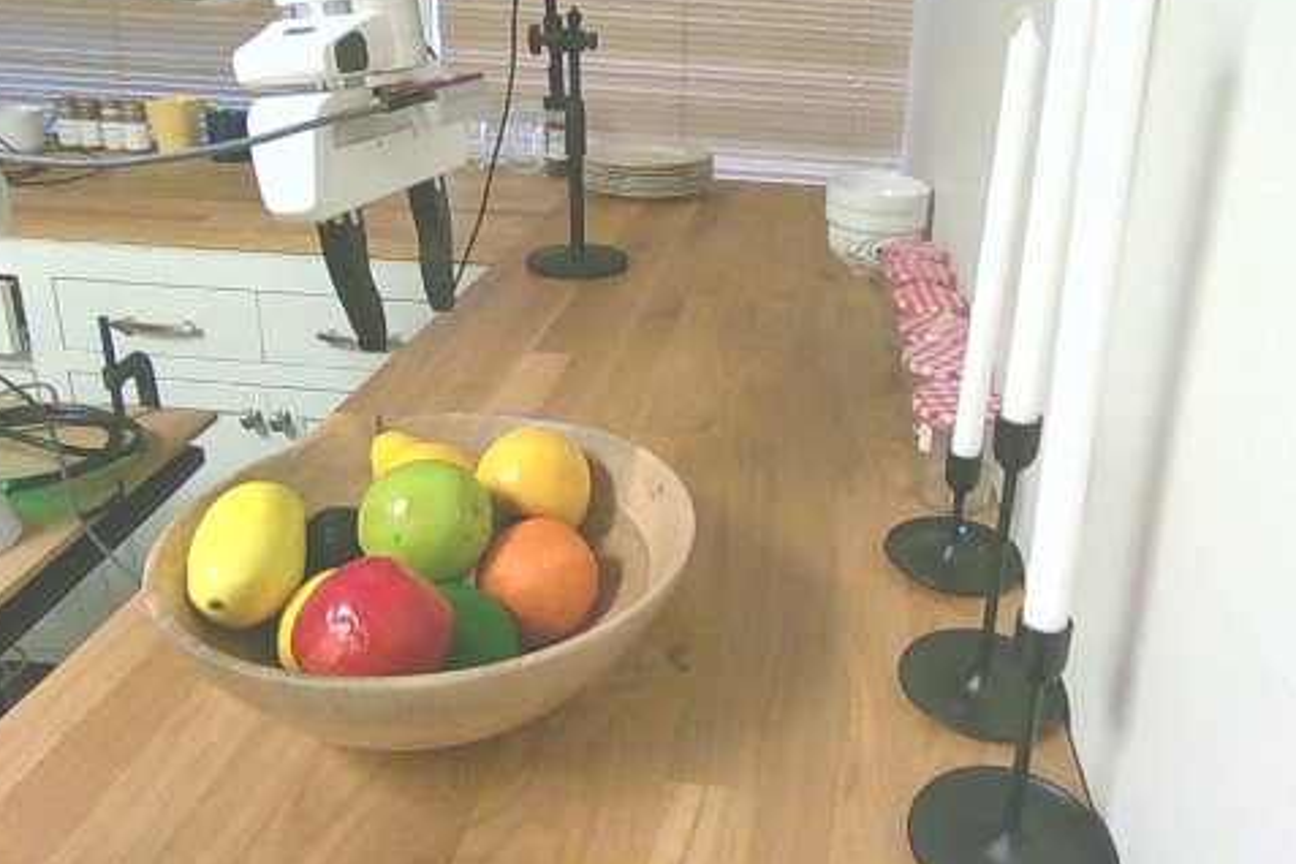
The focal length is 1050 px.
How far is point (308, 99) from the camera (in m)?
0.608
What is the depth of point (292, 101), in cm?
61.0
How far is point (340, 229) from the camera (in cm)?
66.1
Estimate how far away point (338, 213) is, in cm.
65.4
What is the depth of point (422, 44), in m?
0.687
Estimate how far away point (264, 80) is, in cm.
61.4
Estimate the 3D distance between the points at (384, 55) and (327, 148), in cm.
7.0
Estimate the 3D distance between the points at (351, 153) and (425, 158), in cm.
8.4
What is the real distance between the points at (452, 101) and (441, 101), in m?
0.011
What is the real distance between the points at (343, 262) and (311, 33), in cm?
14.2
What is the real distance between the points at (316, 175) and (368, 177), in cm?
5.4
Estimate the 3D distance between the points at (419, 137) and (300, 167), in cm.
12.6
